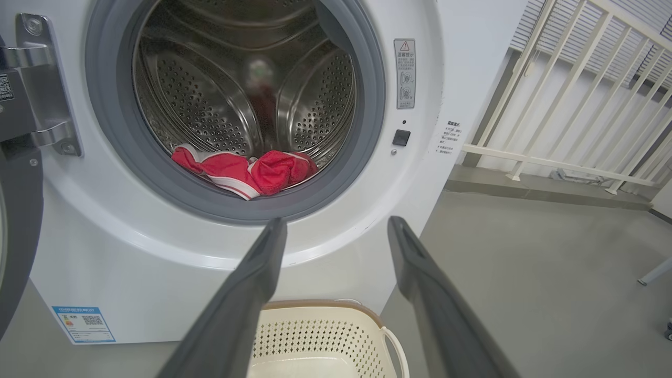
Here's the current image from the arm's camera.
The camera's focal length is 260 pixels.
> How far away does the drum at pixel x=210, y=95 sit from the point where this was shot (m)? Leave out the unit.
0.613
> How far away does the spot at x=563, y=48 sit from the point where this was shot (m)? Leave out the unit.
1.306
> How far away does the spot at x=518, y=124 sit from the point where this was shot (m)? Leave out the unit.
1.510
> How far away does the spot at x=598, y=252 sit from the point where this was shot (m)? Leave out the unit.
1.222
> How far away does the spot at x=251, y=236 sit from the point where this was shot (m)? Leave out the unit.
0.407
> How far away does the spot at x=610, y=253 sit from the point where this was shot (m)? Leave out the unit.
1.237
